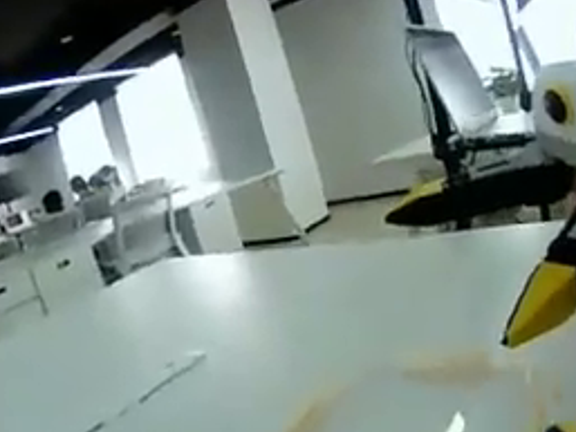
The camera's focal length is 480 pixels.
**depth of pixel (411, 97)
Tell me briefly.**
Estimated at 4.70 metres.

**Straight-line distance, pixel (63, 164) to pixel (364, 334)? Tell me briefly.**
Just about 6.27 metres.

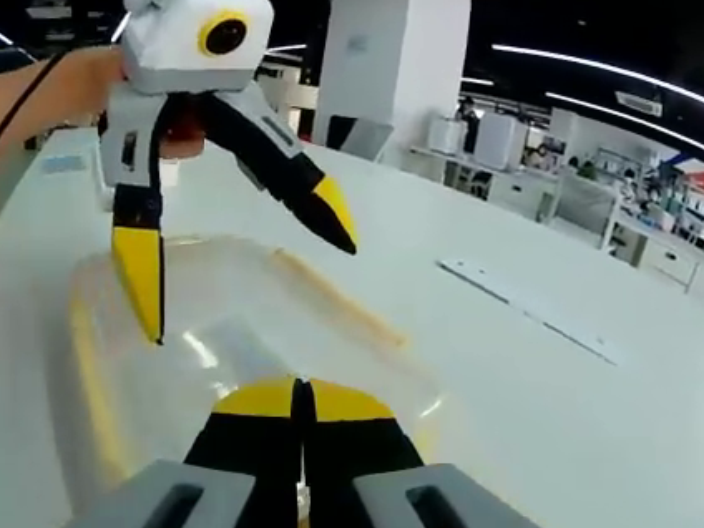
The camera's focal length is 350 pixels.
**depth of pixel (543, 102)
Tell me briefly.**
Estimated at 5.02 metres.

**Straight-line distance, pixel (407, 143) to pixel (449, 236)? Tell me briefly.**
Just about 2.65 metres.

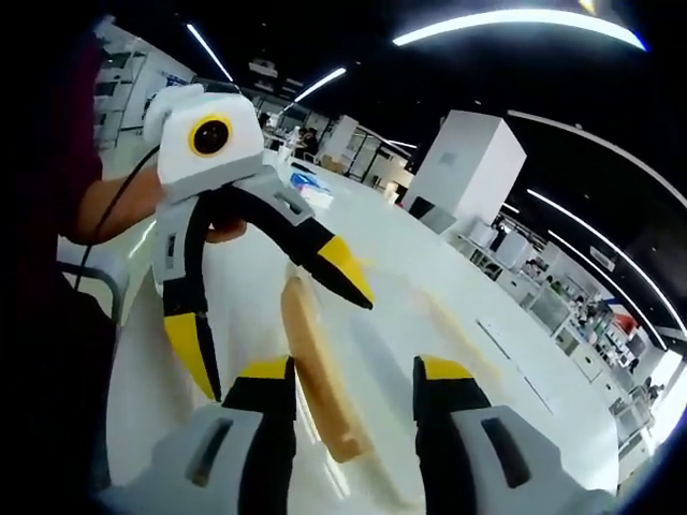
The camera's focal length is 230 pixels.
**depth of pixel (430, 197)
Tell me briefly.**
Estimated at 3.09 metres.

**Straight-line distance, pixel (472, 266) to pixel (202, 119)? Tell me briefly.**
Just about 1.13 metres.

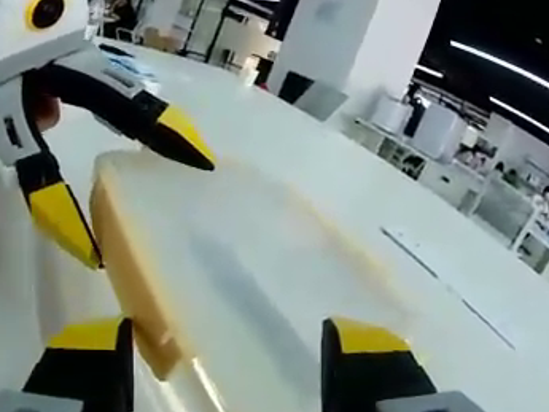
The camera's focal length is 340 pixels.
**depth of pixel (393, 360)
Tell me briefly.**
Estimated at 0.08 metres.

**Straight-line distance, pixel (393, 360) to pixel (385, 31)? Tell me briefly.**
Just about 3.31 metres.

